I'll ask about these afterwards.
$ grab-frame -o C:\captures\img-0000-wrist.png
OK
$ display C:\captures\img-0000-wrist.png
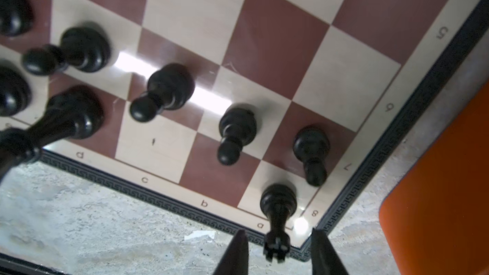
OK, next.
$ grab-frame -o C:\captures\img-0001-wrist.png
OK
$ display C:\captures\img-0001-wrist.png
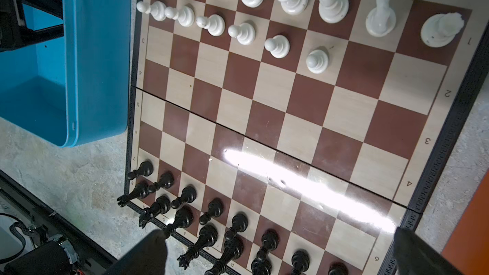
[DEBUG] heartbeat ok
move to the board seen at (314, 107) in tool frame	Right 3.0 cm, up 0.9 cm and forward 9.9 cm.
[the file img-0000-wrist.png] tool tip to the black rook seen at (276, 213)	1.1 cm.
